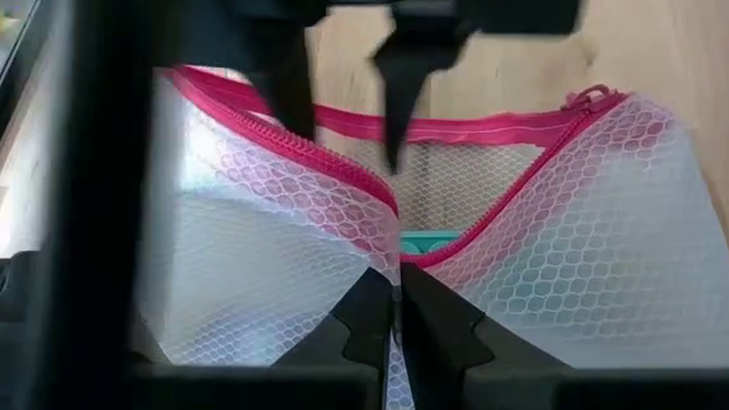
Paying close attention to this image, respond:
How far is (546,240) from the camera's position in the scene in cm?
18.4

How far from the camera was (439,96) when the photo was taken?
0.26 meters

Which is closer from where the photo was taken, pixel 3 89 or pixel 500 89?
pixel 500 89

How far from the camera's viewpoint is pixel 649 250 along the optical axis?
17.9 centimetres

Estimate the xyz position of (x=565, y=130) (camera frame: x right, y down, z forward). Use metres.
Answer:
(0.104, -0.038, 0.213)

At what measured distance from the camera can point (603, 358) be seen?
17.0 centimetres

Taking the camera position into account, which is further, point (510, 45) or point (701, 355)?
point (510, 45)

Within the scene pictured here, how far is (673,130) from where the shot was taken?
0.19m

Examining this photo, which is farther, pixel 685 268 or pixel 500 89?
pixel 500 89

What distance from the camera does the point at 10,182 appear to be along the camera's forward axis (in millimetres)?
418

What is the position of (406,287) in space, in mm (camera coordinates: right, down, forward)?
(9, 18, 90)

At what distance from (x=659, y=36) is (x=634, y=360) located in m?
0.17

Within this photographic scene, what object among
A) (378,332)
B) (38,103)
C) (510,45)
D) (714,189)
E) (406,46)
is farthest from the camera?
(38,103)

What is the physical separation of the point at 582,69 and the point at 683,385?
23.9cm

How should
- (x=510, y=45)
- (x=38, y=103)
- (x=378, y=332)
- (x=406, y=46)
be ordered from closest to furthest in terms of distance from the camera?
(x=378, y=332), (x=406, y=46), (x=510, y=45), (x=38, y=103)

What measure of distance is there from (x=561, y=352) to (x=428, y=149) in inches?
5.17

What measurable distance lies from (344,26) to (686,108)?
22.9 cm

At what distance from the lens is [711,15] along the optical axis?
0.22 m

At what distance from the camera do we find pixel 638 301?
173 millimetres

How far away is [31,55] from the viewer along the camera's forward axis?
502 mm

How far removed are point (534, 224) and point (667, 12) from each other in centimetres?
15.1

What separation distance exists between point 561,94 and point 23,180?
0.49 metres

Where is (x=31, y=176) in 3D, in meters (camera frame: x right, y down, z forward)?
(-0.338, -0.029, 0.408)
